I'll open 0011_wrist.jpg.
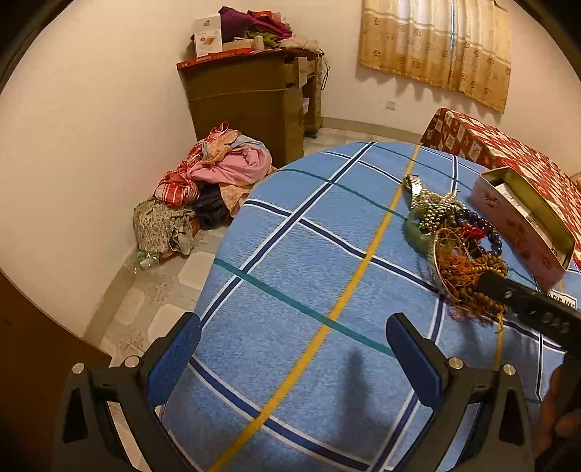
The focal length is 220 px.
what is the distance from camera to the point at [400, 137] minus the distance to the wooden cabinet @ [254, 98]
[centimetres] 89.7 cm.
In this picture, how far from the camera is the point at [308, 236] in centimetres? 20.0 cm.
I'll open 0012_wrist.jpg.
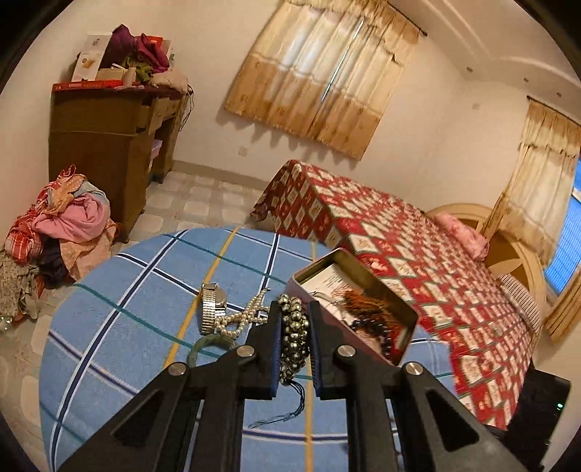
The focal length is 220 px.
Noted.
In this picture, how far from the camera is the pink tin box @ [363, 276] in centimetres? 39.8 cm.
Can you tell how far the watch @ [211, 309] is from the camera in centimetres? 24.2 cm.
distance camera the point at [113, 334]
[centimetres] 16.2 cm.
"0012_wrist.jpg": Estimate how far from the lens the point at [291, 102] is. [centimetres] 168.4 cm.
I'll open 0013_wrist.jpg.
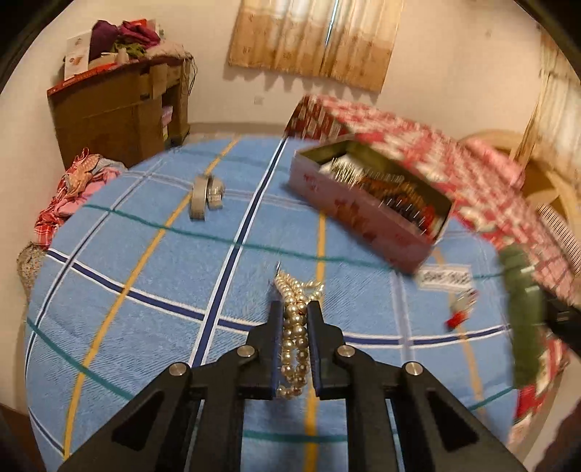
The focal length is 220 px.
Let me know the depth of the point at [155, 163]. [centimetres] 25.9 cm.
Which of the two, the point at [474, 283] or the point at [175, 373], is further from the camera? The point at [474, 283].
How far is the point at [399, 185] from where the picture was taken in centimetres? 27.8 cm.
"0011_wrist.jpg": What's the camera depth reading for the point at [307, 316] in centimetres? 15.0 cm.
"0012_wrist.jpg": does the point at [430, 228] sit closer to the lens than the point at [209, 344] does Nope.
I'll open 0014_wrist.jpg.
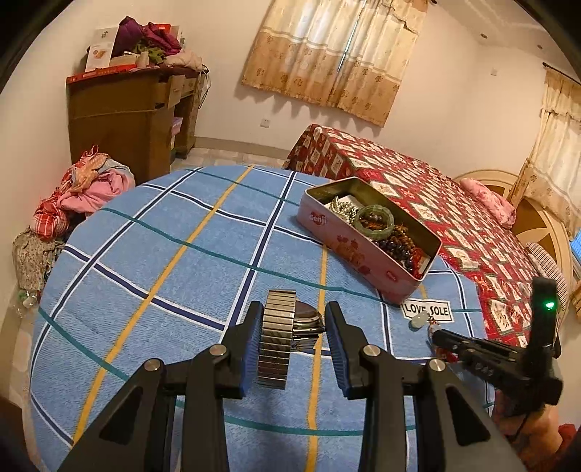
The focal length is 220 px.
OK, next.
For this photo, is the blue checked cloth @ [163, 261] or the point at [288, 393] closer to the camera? The point at [288, 393].
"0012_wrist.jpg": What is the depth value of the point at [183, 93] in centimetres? 104.6 cm.
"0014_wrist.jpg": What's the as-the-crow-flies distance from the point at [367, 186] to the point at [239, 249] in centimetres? 26.0 cm.
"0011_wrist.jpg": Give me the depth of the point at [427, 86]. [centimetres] 132.2 cm.
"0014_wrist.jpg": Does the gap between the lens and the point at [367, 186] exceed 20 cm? Yep.
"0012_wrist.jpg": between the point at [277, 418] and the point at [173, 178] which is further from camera The point at [173, 178].
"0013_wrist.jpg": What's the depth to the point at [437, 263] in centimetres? 23.1 cm.
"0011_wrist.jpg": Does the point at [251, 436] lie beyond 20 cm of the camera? Nope.
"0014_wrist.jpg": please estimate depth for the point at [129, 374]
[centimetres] 10.9 cm.
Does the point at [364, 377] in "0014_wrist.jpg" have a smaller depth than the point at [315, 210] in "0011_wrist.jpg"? Yep.
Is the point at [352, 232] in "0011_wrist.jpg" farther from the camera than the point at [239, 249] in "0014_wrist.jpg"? Nope.
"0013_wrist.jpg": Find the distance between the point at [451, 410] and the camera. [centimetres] 4.1 cm.
